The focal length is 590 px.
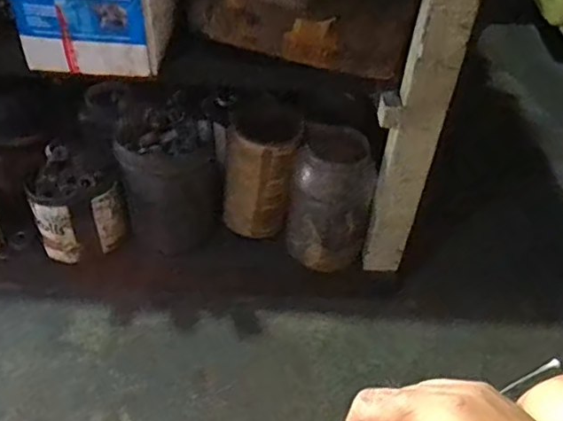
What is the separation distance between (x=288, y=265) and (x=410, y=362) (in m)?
0.29

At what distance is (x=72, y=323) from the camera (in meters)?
1.08

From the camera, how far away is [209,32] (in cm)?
85.1

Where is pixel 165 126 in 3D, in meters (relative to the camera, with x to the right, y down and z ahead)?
(-0.187, -0.136, 0.955)

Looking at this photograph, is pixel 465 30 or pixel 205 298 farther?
pixel 205 298

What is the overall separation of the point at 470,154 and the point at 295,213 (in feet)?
1.77

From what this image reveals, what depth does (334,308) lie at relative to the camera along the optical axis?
1.18m

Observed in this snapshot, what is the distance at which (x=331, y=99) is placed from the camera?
111.0 cm

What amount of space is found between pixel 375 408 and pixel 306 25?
0.62m

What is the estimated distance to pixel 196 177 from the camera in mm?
1033

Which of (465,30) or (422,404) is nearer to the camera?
(422,404)

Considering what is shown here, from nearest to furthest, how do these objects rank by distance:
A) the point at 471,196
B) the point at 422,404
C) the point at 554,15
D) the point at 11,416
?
1. the point at 422,404
2. the point at 11,416
3. the point at 471,196
4. the point at 554,15

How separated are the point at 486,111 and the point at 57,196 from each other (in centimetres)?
97.5

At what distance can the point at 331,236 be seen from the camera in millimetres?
1032

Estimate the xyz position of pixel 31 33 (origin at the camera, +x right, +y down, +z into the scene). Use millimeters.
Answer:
(-346, -245, 822)

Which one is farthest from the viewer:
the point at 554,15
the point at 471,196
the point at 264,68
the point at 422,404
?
the point at 554,15

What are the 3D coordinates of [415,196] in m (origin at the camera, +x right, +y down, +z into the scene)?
(0.224, -0.024, 0.983)

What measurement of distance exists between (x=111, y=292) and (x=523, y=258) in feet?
2.84

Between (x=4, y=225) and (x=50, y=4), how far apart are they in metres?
0.48

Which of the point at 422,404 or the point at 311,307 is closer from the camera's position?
the point at 422,404

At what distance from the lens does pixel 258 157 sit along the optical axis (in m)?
0.99

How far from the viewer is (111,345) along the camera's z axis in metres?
1.10

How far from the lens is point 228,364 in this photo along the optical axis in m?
1.03
